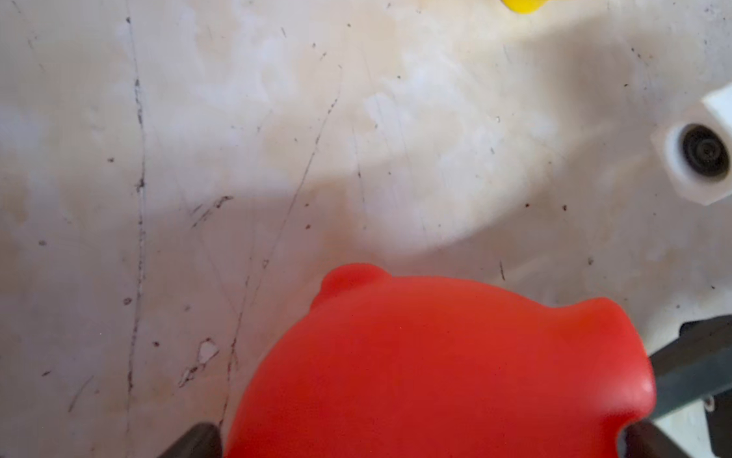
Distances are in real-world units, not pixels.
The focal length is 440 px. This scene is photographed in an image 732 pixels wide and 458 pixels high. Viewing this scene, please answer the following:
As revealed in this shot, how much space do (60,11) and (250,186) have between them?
0.261ft

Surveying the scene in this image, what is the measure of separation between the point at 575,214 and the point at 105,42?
20.4 centimetres

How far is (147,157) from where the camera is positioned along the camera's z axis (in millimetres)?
157

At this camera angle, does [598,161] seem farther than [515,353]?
Yes

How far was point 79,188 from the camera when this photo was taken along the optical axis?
0.151 m

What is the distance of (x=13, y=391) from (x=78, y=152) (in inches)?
2.68

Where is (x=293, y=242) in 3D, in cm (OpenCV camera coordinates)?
(-2.6, 0.4, 16.8)

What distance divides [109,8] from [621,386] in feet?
0.611

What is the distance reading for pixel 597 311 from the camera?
0.098 meters

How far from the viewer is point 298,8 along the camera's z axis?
0.176 m

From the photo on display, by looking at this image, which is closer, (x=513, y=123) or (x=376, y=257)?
(x=376, y=257)

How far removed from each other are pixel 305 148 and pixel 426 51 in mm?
70

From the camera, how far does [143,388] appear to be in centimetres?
15.2

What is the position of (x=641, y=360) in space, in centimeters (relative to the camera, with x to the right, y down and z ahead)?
(6.0, 2.7, 9.0)

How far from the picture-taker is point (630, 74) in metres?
0.226

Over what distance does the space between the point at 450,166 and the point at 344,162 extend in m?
0.048

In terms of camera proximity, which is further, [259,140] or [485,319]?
[259,140]

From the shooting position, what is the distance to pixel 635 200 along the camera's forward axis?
0.218 metres

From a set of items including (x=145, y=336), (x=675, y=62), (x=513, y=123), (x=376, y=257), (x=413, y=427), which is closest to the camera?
(x=413, y=427)

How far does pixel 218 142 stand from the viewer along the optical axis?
0.537 feet

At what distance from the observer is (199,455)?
0.301 ft

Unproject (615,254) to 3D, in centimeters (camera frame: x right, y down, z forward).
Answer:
(12.8, 1.2, 21.1)

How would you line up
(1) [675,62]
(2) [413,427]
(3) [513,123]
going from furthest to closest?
1. (1) [675,62]
2. (3) [513,123]
3. (2) [413,427]
